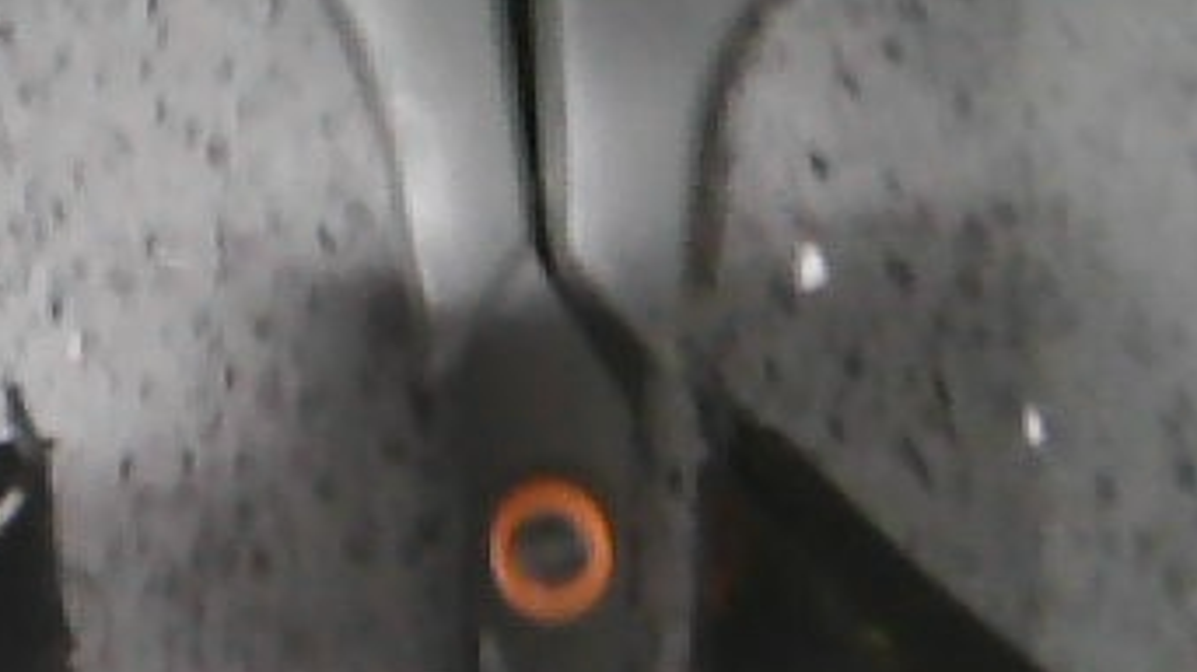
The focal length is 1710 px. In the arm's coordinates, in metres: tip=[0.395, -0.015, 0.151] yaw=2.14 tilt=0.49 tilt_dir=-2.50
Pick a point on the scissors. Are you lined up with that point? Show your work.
Scissors: pixel (544, 61)
Where the gripper would land: (405, 493)
Gap right in the picture: about 0.013 m
Gap up in the picture: about 0.039 m
Picture right, in the arm's axes = (cos(yaw), sin(yaw)) = (cos(2.14), sin(2.14)) = (-0.539, 0.842)
Picture up, in the arm's axes = (-sin(yaw), cos(yaw)) = (-0.842, -0.539)
Move = gap right * picture right + gap up * picture up = 0.013 * (-0.539, 0.842) + 0.039 * (-0.842, -0.539) = (-0.040, -0.010) m
Goal = tip + move = (0.395, -0.015) + (-0.040, -0.010) = (0.355, -0.025) m
Length of the move = sqrt((-0.040)^2 + (-0.010)^2) = 0.041 m
Lined up (within 0.02 m)? 0.041 >= 0.02, so no
